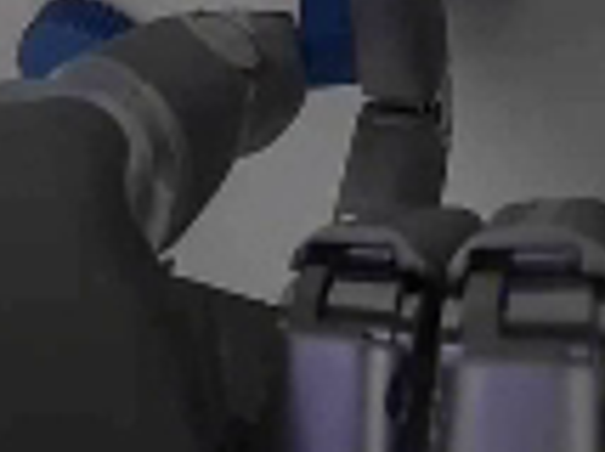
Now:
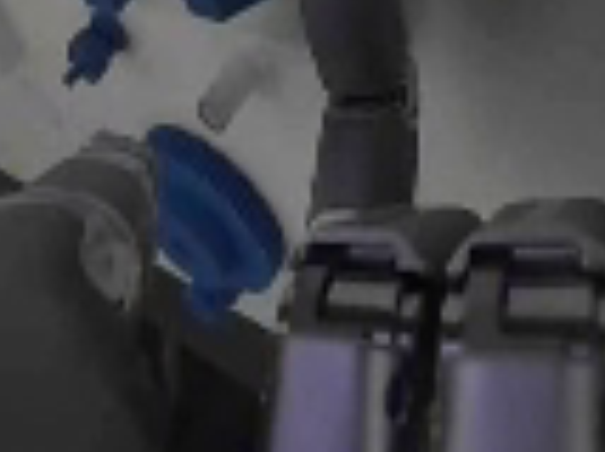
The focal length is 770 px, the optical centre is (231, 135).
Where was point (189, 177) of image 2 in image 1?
[78, 41]
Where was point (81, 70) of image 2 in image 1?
out of view
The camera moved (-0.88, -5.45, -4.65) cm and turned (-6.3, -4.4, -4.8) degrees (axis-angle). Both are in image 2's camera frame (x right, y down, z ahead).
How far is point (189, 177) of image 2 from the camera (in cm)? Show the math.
In image 1: (78, 41)
Lens distortion: too large to triangulate
Depth by eye ≈ 24.2 cm
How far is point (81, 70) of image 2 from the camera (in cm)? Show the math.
In image 1: out of view, so can't triangulate
Depth by eye ≈ 22.8 cm
